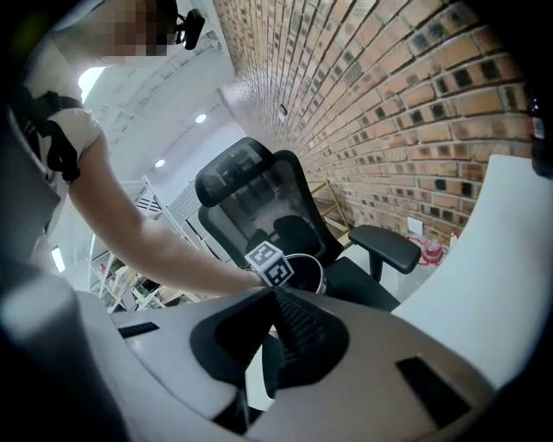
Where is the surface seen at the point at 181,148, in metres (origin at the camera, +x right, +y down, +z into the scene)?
(-3.075, -2.431, 3.399)

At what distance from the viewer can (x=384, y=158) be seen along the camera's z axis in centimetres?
43.2

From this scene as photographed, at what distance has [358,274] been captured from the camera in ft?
1.47

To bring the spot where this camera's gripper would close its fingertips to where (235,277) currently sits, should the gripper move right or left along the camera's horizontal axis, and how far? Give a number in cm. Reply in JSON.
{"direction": "left", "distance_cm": 6.9}

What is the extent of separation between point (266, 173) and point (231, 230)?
0.29m

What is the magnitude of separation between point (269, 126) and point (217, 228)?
1715 millimetres

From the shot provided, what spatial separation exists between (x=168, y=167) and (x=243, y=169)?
4.79 meters

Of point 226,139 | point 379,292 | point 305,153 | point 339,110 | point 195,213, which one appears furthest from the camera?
point 226,139

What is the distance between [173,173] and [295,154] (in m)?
4.36

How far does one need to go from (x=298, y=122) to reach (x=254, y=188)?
2.643 feet

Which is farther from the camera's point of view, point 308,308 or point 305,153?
point 305,153

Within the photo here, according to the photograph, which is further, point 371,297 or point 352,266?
point 352,266

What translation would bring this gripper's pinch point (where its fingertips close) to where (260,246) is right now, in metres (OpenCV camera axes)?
(-0.026, 0.004, 0.189)

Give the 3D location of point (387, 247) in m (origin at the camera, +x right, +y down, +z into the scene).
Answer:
(0.283, 0.064, 0.265)

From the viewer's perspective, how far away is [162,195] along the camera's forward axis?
3.73 metres

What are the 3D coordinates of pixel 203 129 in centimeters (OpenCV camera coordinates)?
(-233.1, -301.9, 343.3)

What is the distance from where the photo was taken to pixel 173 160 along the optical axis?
11.264ft

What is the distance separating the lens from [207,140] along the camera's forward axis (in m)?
3.59

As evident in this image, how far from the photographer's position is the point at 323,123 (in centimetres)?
64.9

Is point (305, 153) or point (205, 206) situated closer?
point (205, 206)

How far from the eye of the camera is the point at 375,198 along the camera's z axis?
65.1cm

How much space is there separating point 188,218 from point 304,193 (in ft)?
9.66

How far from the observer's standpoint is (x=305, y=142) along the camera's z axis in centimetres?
103.7

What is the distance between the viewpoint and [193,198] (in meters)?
2.48

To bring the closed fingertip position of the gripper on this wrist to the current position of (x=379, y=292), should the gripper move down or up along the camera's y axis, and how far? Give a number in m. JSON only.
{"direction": "down", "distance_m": 0.183}

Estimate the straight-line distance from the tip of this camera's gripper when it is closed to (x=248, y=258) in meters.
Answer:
0.17

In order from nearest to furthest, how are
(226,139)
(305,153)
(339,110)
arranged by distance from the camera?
(339,110)
(305,153)
(226,139)
